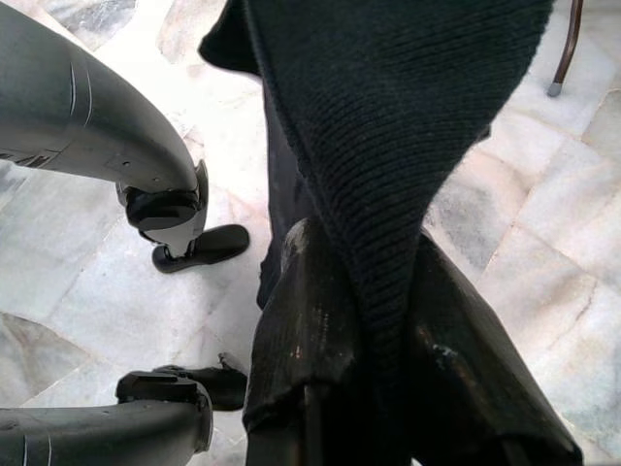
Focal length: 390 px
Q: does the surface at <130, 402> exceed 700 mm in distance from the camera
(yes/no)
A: No
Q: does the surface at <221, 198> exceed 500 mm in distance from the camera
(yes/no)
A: Yes
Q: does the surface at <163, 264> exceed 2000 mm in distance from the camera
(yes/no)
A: No
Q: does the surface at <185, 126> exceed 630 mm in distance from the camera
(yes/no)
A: Yes
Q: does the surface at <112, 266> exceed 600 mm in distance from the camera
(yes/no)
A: Yes
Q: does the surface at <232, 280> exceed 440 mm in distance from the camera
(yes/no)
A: Yes
